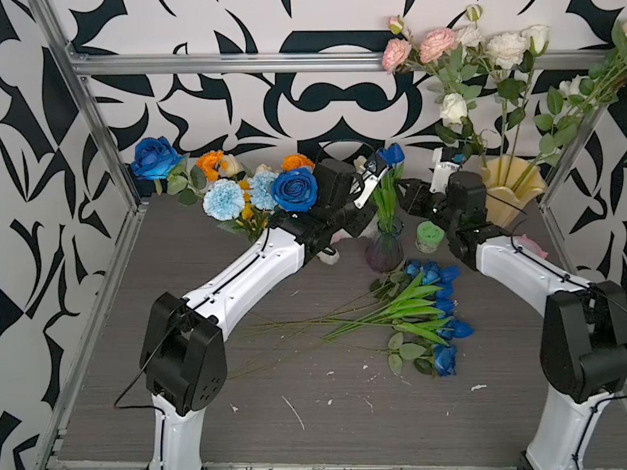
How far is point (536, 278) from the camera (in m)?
0.586
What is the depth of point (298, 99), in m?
1.045
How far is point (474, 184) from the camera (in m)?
0.724
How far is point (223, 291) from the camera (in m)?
0.530
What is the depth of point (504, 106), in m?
0.938
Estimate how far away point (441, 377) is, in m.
0.890
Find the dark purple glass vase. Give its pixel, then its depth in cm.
(385, 252), 103.3 cm
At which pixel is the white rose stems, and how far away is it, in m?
(497, 63), 0.895 m
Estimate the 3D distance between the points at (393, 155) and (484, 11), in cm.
34.1
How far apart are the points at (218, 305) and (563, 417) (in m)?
0.478
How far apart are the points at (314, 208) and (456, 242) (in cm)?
25.3
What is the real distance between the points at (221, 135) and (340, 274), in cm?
46.7
